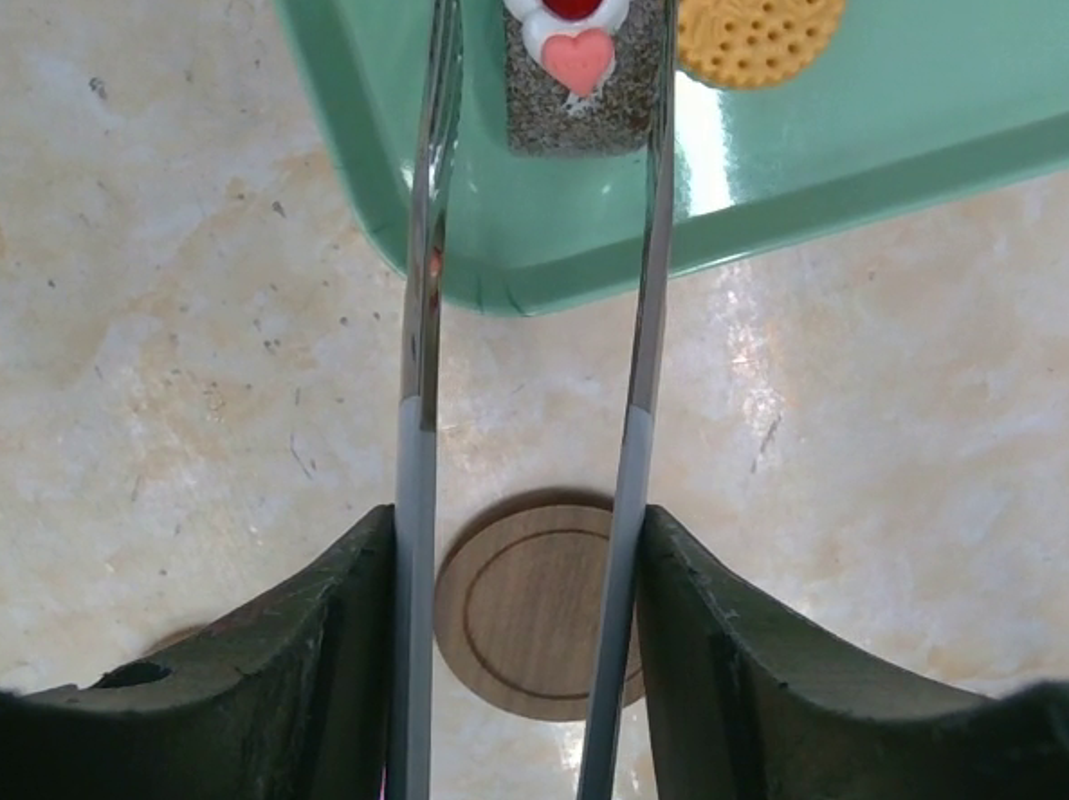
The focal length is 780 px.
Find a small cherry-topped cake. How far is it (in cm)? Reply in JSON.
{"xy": [574, 53], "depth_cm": 15.5}
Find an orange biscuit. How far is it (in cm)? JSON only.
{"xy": [761, 17], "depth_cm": 19.6}
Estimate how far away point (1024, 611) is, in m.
0.277
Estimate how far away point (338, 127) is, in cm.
20.4
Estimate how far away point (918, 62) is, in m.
0.211
